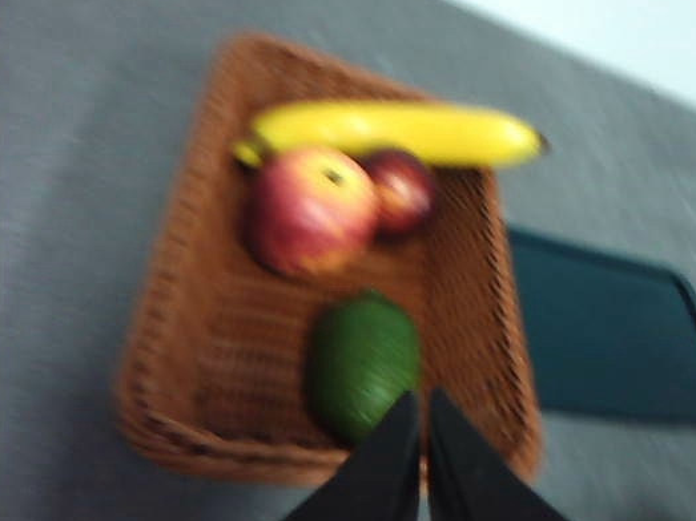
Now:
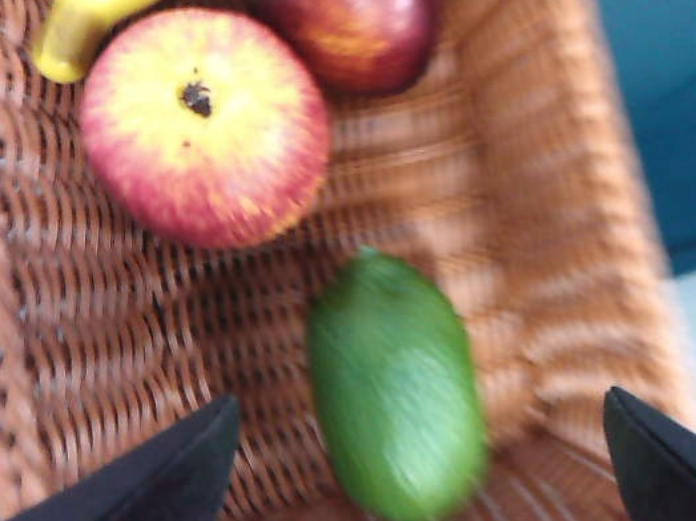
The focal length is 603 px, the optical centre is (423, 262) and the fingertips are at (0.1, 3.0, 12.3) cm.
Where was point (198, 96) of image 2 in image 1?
[333, 175]
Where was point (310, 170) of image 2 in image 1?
[361, 235]
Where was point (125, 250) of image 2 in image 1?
[233, 246]
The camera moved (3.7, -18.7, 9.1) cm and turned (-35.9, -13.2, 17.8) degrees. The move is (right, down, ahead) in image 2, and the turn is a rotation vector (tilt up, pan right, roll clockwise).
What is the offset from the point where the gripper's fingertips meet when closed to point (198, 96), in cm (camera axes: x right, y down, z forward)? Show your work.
Same point in image 1: (333, 175)
Lens distortion: small
Without the rotation = (333, 175) rotated by (35.9, 13.2, -17.8) degrees = (365, -285)
Shift in y = -285 − 96 = -381 px
Pixels from centre = -285 − 262 = -547 px
Depth = (focal length × move down − pixels from centre × move ahead) ÷ shift = (603 × (-18.7) − (-547) × 9.1) ÷ (-381) = (-11276.1 − (-4977.7)) ÷ (-381) = -6298.4 ÷ (-381) = 16.5 cm
Right of the camera = (x − centre x) × depth ÷ focal length = (198 − 423) × 16.5 ÷ 603 = -6.2 cm
Down from the camera = (y − centre y) × depth ÷ focal length = (96 − 262) × 16.5 ÷ 603 = -4.5 cm
Offset = (right, down, depth) − fingertips = (-6.2, -4.5, 16.5) − (0.1, 3.0, 12.3) = (-6.3, -7.5, 4.2) cm
Would closing now pinch that exact spot? no
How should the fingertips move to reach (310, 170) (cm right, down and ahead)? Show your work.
Same point in image 1: (361, 235)
Lens distortion: small
Without the rotation = (361, 235) rotated by (35.9, 13.2, -17.8) degrees = (427, -207)
Shift in y = -207 − 170 = -377 px
Pixels from centre = -207 − 262 = -469 px
Depth = (focal length × move down − pixels from centre × move ahead) ÷ shift = (603 × (-18.7) − (-469) × 9.1) ÷ (-377) = (-11276.1 − (-4267.9)) ÷ (-377) = -7008.2 ÷ (-377) = 18.6 cm
Right of the camera = (x − centre x) × depth ÷ focal length = (310 − 423) × 18.6 ÷ 603 = -3.5 cm
Down from the camera = (y − centre y) × depth ÷ focal length = (170 − 262) × 18.6 ÷ 603 = -2.8 cm
Offset = (right, down, depth) − fingertips = (-3.5, -2.8, 18.6) − (0.1, 3.0, 12.3) = (-3.6, -5.8, 6.3) cm
Would closing now pinch that exact spot? no
